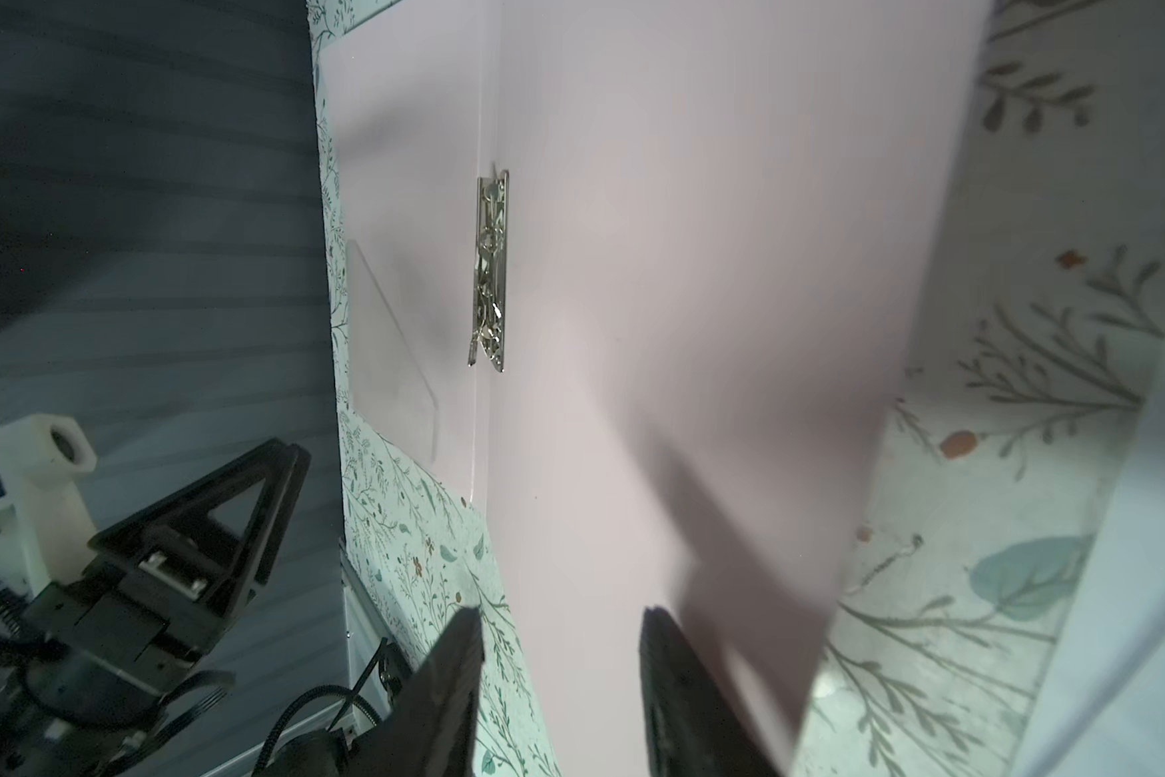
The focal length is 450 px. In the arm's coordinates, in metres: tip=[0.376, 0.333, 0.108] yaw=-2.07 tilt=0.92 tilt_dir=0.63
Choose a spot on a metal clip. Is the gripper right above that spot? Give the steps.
Metal clip: pixel (493, 188)
Where the gripper would land: (766, 509)
Error right in the image ≈ -0.156 m
Error up in the image ≈ 0.129 m
Image right, in the arm's axes = (cos(yaw), sin(yaw)) = (cos(-2.07), sin(-2.07)) = (-0.479, -0.878)
Image up, in the arm's axes = (-sin(yaw), cos(yaw)) = (0.878, -0.479)
Move = error right × image right + error up × image up = -0.156 × (-0.479, -0.878) + 0.129 × (0.878, -0.479) = (0.188, 0.075) m
New position = tip + move = (0.376, 0.333) + (0.188, 0.075) = (0.564, 0.408) m
Length of the move = √(0.188² + 0.075²) = 0.202 m
Lined up (within 0.02 m)? 0.202 ≥ 0.02, so no
